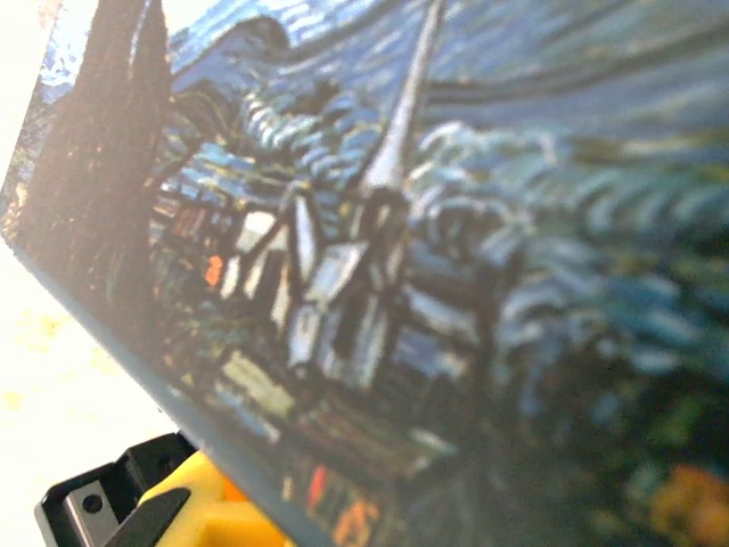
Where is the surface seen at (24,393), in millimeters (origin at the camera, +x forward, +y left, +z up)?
(541, 423, -152)

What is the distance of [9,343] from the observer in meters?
0.522

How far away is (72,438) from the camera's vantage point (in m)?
0.586

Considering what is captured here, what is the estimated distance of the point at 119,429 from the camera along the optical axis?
2.066ft

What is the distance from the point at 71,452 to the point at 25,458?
4.9 centimetres

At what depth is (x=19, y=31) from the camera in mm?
485

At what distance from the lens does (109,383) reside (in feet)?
2.005

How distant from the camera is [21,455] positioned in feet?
1.793

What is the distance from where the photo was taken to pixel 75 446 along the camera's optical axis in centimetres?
59.1

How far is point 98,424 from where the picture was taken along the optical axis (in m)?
0.608

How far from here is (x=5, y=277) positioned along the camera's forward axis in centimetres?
51.1

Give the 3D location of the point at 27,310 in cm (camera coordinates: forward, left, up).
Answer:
(53.0, 41.0, -4.9)

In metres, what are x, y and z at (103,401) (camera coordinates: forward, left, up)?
(0.609, 0.367, -0.182)
